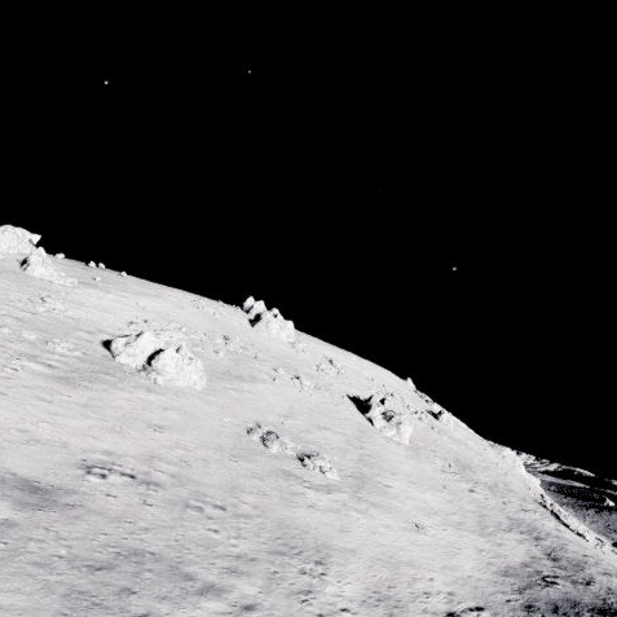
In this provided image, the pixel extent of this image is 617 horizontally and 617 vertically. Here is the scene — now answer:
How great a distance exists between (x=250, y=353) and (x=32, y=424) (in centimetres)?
2790

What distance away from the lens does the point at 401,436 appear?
42259 mm

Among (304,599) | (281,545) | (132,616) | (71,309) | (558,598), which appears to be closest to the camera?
(132,616)

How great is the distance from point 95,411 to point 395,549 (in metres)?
17.4

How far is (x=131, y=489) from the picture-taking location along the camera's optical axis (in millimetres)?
16529

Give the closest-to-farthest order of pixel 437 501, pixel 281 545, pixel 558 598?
pixel 281 545 < pixel 558 598 < pixel 437 501

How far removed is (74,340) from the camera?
30399mm

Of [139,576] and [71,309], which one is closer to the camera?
[139,576]

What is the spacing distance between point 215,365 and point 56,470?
22.3m

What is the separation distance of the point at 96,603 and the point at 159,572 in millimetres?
2276

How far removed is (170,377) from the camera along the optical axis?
30.1 m

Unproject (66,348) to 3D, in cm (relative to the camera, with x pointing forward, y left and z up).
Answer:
(2780, 1585, -281)

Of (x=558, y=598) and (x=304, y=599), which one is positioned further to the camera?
(x=558, y=598)

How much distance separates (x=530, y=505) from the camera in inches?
1607

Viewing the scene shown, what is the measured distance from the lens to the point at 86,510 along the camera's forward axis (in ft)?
47.0

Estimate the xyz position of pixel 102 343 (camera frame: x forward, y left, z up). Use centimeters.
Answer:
(3218, 1563, -286)

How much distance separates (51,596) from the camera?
10515mm

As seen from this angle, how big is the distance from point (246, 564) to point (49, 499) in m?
7.22

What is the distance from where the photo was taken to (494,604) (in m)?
19.2

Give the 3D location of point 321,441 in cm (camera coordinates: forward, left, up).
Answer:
(3215, -108, -1071)

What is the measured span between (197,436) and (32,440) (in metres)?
8.60

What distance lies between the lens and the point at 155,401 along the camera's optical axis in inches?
1025

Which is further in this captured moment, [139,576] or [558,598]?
[558,598]
